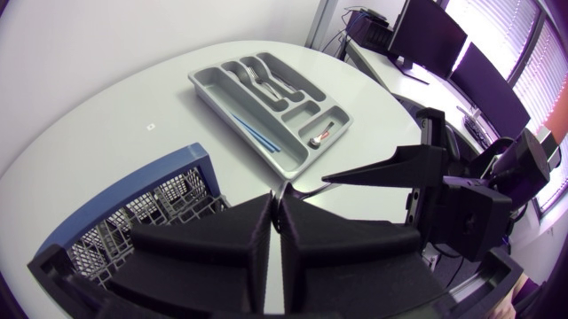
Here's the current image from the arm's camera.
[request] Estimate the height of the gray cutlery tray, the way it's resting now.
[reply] 5.7cm
